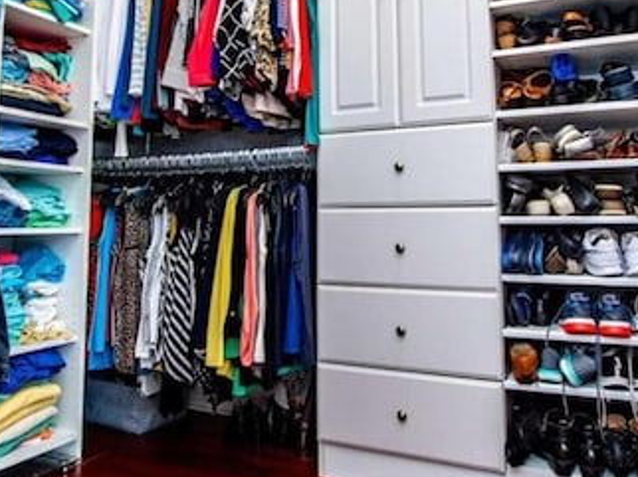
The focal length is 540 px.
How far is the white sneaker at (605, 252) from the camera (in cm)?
156.9
